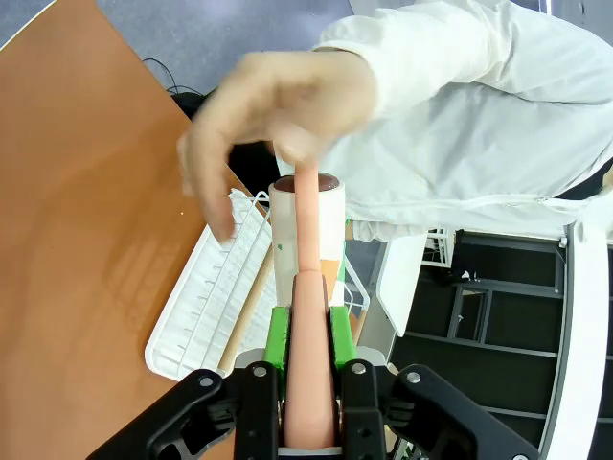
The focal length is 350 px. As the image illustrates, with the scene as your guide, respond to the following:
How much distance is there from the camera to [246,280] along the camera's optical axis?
61.2cm

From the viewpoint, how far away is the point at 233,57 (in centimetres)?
164.6

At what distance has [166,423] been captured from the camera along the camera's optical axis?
0.075m

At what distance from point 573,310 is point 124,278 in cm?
504.2

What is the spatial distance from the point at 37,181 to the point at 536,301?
528.1cm

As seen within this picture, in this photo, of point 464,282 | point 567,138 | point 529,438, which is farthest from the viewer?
point 464,282

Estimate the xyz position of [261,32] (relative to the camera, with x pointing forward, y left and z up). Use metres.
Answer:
(1.813, 0.263, 1.207)

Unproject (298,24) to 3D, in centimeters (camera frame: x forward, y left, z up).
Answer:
(213.0, 5.5, 147.8)

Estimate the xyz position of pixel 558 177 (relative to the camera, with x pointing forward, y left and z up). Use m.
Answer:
(0.453, -0.409, 0.093)

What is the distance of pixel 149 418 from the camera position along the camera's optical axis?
7.6 centimetres

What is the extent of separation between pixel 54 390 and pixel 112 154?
0.971ft

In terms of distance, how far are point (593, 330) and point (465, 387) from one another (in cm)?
196.4

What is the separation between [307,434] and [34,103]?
1.295 ft

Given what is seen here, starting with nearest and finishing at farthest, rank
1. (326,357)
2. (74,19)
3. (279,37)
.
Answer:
(326,357) → (74,19) → (279,37)

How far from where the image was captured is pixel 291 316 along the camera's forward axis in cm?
13.5

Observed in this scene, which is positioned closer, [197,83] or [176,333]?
[176,333]

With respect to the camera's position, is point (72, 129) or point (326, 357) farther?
point (72, 129)

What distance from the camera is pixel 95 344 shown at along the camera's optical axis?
36.1 cm

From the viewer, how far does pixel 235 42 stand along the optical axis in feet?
5.394

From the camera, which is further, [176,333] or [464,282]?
[464,282]

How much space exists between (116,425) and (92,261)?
232 mm

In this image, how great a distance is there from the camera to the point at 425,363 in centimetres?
436.1

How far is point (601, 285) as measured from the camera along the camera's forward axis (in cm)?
351.1
